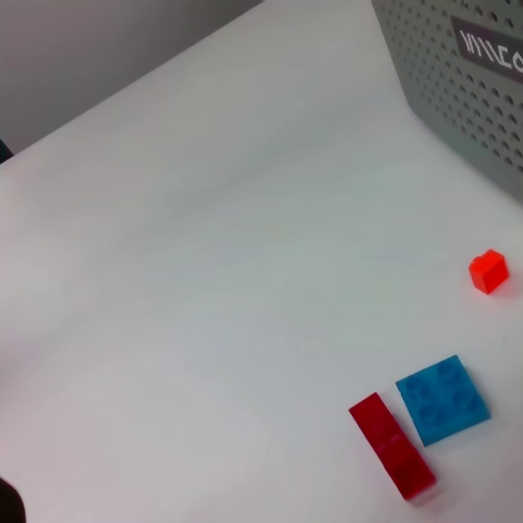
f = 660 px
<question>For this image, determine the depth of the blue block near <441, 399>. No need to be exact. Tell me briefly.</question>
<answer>It's about 0.29 meters away.</answer>
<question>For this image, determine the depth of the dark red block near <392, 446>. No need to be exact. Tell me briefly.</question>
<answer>It's about 0.29 meters away.</answer>
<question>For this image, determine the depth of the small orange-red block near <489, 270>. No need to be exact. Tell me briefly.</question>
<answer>It's about 0.33 meters away.</answer>
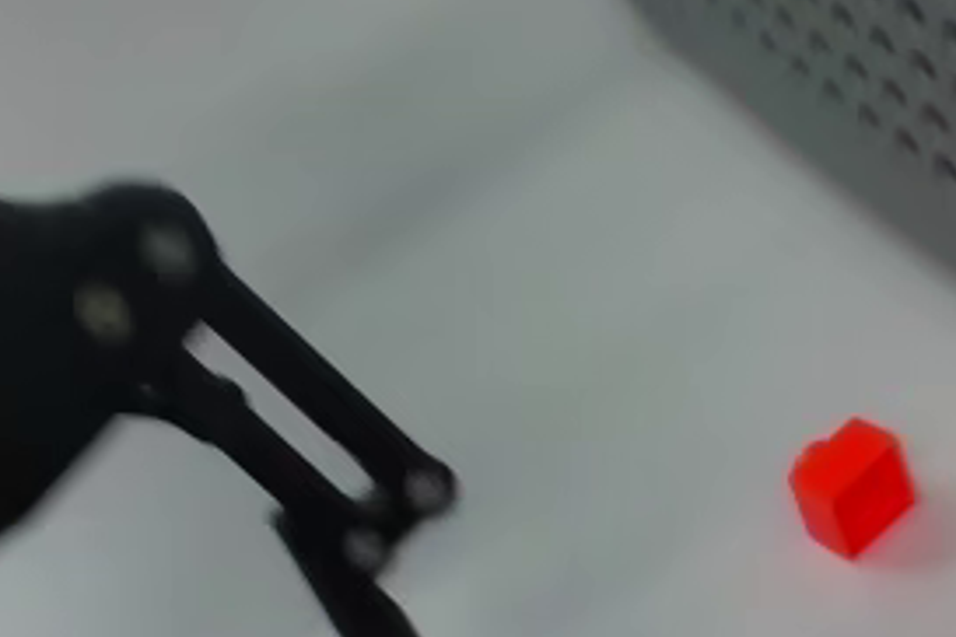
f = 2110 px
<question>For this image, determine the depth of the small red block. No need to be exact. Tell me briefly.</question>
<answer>It's about 0.33 meters away.</answer>
